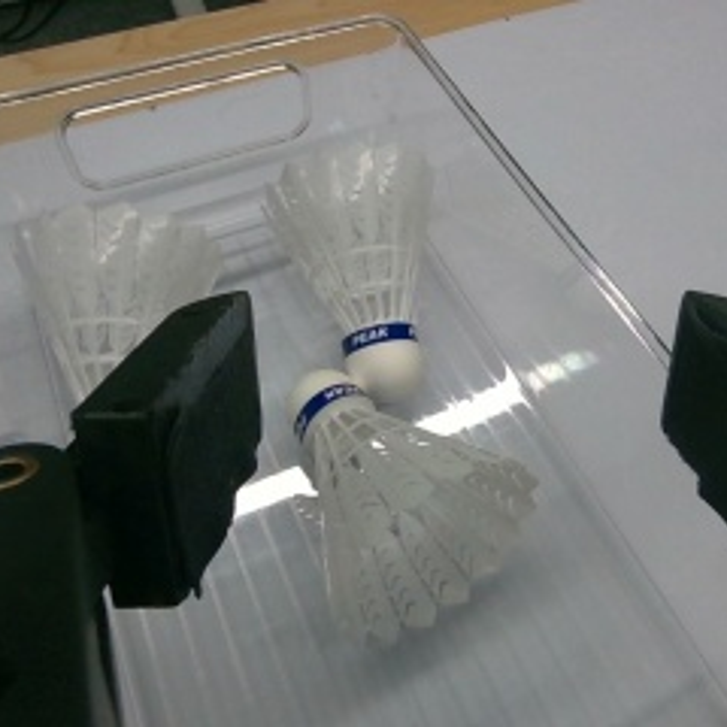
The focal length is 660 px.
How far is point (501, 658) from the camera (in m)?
0.191
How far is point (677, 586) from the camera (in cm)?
20.7
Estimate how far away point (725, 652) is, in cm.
19.7
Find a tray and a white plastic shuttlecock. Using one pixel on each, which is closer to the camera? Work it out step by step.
Tray: at (171, 134), depth ≈ 30.4 cm
White plastic shuttlecock: at (383, 458), depth ≈ 18.4 cm
Depths: 18.4 < 30.4
Answer: white plastic shuttlecock
